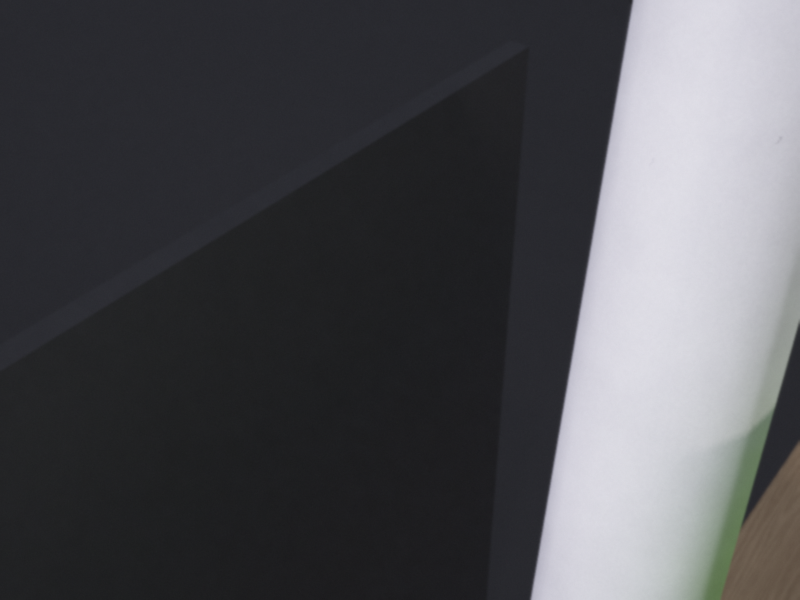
Compare the depth of pixel (680, 575) and pixel (489, 75); which is closer to the camera? -> pixel (680, 575)
Does pixel (87, 70) appear closer to the camera than pixel (652, 69) in this picture? Reply YES or NO. -> NO
Which one is closer to the lens, pixel (338, 154) or pixel (589, 390), in this image? -> pixel (589, 390)
Along the viewing direction, how far away is pixel (57, 461) (inches)? Digits only. -> 26.9
How distant is pixel (680, 575) from pixel (87, 70) (inches)? Digits only. -> 111.4
